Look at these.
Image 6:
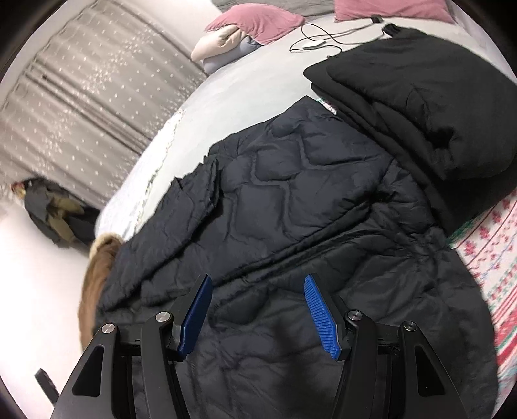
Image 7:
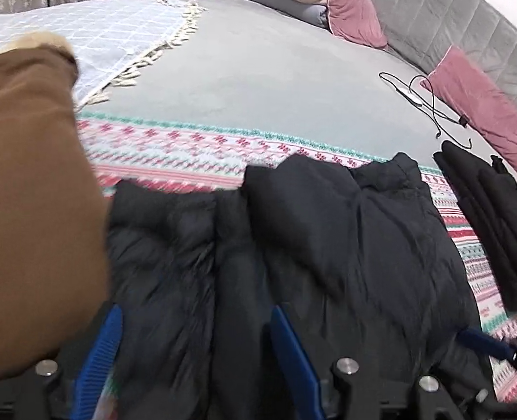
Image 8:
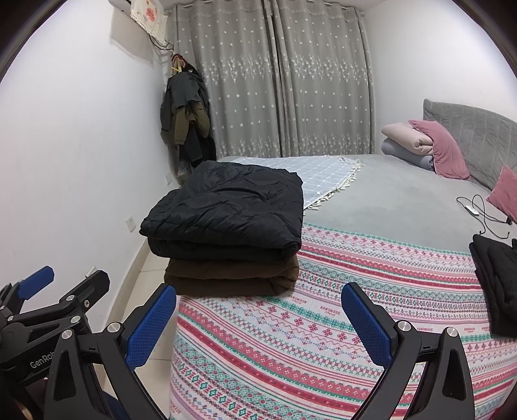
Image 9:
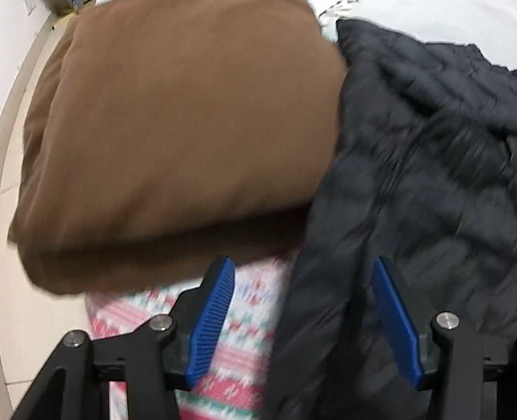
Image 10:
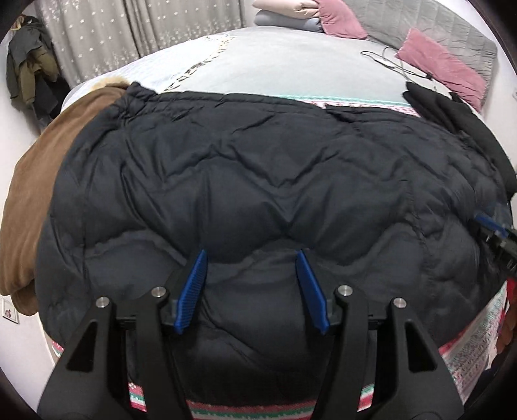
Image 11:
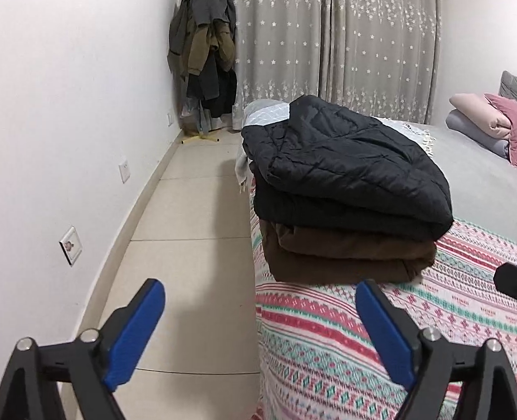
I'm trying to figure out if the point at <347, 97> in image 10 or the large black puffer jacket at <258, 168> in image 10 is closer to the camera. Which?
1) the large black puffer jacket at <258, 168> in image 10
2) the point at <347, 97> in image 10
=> 1) the large black puffer jacket at <258, 168> in image 10
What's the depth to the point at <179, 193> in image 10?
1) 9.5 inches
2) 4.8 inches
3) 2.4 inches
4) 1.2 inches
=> 2) 4.8 inches
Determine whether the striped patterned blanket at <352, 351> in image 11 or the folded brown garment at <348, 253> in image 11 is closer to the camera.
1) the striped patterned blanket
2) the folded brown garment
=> 1) the striped patterned blanket
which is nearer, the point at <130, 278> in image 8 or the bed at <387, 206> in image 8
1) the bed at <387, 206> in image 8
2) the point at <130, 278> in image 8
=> 1) the bed at <387, 206> in image 8
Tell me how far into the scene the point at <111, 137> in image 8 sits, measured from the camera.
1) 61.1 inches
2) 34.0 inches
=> 2) 34.0 inches
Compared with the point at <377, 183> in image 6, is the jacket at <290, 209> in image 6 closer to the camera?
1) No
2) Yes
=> 1) No
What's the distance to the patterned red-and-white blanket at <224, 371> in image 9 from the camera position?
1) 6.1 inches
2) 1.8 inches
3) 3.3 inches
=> 1) 6.1 inches
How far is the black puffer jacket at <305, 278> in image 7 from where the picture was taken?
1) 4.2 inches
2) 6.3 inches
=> 2) 6.3 inches
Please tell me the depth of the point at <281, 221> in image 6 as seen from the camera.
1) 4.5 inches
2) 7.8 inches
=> 2) 7.8 inches
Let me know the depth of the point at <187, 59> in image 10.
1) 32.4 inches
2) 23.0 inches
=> 2) 23.0 inches
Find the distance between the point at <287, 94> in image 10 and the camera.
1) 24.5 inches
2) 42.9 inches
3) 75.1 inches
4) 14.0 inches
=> 4) 14.0 inches
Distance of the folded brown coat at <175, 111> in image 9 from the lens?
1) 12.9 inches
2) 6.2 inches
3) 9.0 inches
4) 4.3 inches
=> 2) 6.2 inches
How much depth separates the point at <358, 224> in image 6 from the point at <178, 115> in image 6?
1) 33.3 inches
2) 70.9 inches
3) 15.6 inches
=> 1) 33.3 inches
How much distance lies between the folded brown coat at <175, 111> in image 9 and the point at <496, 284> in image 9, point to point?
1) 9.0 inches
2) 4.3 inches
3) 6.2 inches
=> 1) 9.0 inches
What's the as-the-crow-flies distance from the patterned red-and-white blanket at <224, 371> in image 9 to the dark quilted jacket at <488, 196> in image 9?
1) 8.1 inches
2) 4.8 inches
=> 1) 8.1 inches
